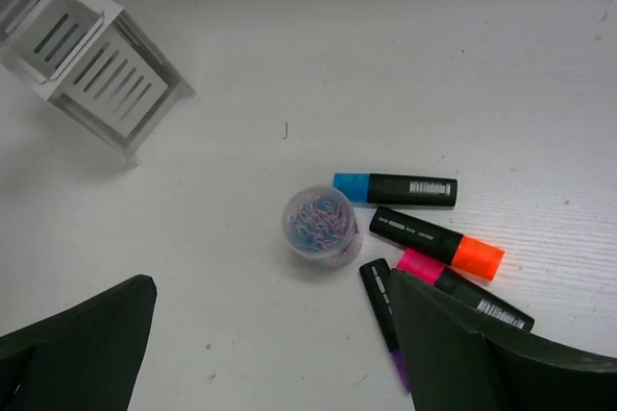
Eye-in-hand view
Is the gripper currently to the right of the orange marker near 453,248, so that it must move left?
Answer: No.
Along the line the hand is pointing, how far ahead of the fingertips does the orange marker near 453,248 lie? Round it.
Answer: Something like 0.11 metres.
What is the depth gap between the gripper fingertips and the purple marker near 374,272, along the approach direction only? Round it.
Answer: 0.11 metres along the approach axis.
Does reaching the purple marker near 374,272 mean moving the hand left or right?
Answer: right
